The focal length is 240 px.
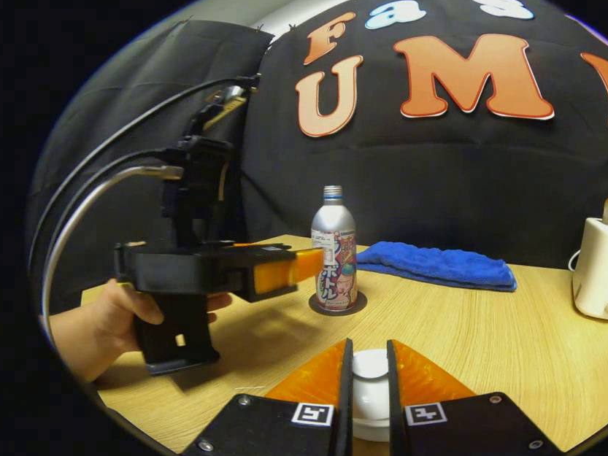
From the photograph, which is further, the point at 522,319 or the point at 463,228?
the point at 463,228

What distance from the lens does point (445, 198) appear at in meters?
0.528

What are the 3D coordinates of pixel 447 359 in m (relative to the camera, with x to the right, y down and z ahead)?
(0.163, 0.175, 0.205)

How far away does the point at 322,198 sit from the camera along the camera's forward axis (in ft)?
2.733

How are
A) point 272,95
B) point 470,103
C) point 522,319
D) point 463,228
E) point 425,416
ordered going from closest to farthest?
point 425,416, point 522,319, point 470,103, point 463,228, point 272,95

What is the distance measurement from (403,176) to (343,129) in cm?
25.4

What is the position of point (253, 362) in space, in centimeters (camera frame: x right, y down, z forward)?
(-7.6, 18.7, 25.8)

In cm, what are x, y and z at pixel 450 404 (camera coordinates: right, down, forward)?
(4.6, 6.9, 4.9)

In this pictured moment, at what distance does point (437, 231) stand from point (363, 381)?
0.585 m

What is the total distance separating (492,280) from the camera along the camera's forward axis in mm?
354

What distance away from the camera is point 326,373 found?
97 millimetres

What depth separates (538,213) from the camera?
0.353 m

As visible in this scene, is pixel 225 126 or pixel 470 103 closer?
pixel 470 103

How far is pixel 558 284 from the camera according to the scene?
27.8 centimetres

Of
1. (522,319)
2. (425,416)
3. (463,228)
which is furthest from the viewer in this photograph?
(463,228)

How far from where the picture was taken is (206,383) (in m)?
0.212

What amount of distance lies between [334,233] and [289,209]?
656mm

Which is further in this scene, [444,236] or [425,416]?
[444,236]

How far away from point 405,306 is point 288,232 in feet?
2.351

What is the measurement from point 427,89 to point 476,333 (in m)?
0.616

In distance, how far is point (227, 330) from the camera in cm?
34.5

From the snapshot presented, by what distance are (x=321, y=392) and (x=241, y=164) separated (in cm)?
117.0

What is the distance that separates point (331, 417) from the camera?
0.056 m
